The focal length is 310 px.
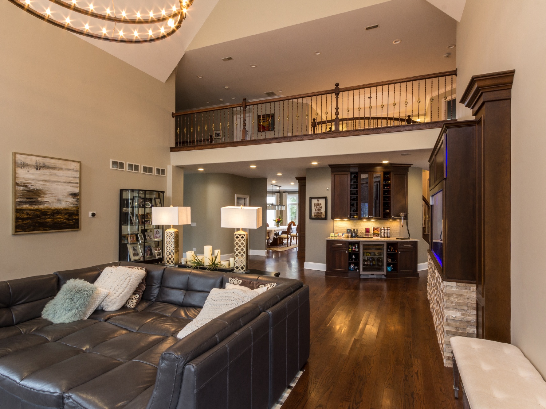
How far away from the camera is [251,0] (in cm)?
581

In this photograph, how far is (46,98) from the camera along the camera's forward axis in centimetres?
437

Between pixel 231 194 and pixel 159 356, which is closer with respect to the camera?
pixel 159 356

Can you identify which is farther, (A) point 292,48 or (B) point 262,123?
(B) point 262,123

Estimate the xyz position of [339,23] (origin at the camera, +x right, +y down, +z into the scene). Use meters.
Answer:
(1.15, -3.17, 5.39)

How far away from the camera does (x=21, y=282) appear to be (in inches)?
110

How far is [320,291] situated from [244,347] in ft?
13.8

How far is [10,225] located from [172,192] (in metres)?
3.13

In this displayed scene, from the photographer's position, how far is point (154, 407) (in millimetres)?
1399

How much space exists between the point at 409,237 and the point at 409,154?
267cm

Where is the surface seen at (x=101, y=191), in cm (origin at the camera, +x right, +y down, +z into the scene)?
(-294, -22, 518)

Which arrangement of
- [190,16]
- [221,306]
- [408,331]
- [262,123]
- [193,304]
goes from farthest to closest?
[262,123]
[190,16]
[408,331]
[193,304]
[221,306]

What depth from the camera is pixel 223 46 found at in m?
6.15

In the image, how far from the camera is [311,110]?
8124mm

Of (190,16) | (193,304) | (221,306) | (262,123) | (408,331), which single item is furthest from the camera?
(262,123)

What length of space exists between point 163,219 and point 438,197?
3.32 metres

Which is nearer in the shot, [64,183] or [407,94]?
[64,183]

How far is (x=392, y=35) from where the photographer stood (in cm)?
581

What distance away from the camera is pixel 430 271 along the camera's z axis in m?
4.62

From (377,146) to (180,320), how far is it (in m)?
4.15

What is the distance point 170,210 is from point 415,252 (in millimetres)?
5693

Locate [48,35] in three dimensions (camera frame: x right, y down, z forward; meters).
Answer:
(-3.28, -2.47, 4.38)

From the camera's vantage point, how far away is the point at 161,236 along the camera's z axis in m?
6.07
